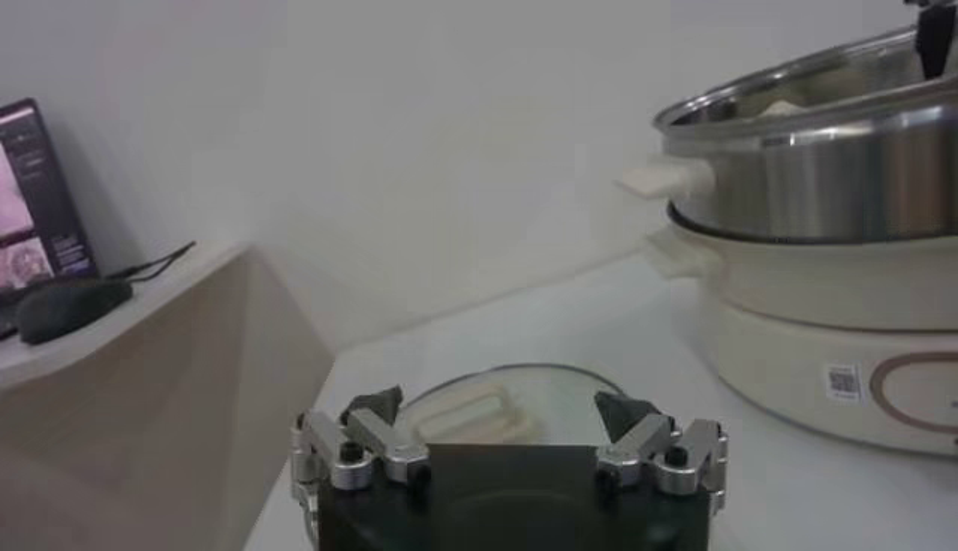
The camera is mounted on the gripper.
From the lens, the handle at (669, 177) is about 31.8 cm away.
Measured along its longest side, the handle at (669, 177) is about 6.1 cm.
